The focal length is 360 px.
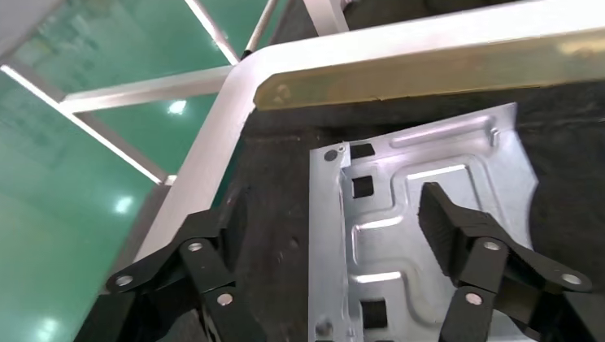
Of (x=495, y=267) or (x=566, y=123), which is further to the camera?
(x=566, y=123)

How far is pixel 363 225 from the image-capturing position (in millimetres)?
211

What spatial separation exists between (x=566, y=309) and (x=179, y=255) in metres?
0.11

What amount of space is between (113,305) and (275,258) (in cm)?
14.0

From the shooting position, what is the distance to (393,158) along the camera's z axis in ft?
0.75

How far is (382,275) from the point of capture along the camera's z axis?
19.2cm

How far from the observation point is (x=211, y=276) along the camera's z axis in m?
0.10

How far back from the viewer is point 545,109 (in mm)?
211

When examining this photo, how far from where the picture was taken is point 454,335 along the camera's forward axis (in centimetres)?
7.6

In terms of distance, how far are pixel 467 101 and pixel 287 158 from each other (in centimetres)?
13.3

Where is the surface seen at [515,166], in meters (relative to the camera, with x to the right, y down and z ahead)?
(0.122, -0.002, 0.199)

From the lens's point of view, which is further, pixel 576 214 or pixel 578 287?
pixel 576 214

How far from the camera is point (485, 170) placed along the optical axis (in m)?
0.20

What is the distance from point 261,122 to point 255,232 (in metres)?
0.10

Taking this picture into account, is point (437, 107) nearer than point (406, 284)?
No

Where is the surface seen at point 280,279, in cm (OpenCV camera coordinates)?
(-1.3, 6.7, 21.5)

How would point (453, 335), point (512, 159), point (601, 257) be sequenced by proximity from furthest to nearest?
point (512, 159), point (601, 257), point (453, 335)

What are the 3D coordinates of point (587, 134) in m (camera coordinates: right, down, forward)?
(0.161, -0.021, 0.194)

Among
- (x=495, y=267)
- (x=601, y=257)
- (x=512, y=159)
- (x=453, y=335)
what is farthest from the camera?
(x=512, y=159)

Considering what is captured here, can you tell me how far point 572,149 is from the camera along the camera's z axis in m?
0.19

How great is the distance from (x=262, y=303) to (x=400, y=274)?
0.08m

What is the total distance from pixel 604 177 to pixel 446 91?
0.11 m

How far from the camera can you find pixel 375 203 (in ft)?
0.71
